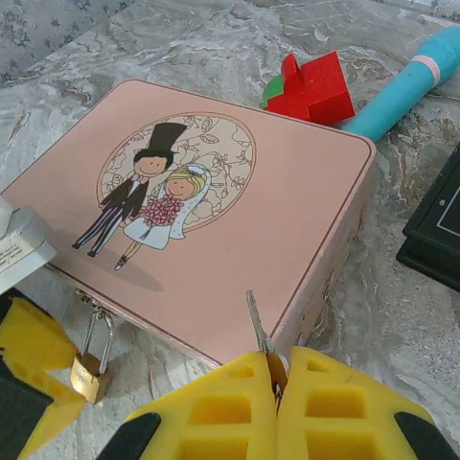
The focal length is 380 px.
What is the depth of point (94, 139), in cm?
30.0
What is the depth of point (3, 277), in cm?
18.8
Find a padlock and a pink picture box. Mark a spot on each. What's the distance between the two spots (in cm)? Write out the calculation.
Padlock: at (89, 371), depth ≈ 26.3 cm
Pink picture box: at (180, 200), depth ≈ 25.1 cm
Difference across the image ≈ 13.8 cm
Depth difference = 26.3 - 25.1 = 1.2 cm
Distance = sqrt(difference across the image^2 + depth difference^2) = sqrt(13.8^2 + 1.2^2) = 13.9 cm
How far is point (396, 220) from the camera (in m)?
0.319
